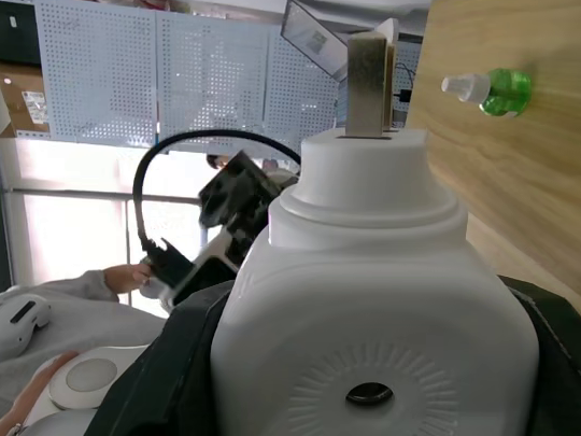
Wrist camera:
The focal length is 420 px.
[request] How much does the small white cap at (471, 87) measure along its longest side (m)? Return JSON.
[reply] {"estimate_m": 0.043}
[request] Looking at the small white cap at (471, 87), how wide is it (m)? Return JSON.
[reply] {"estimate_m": 0.024}
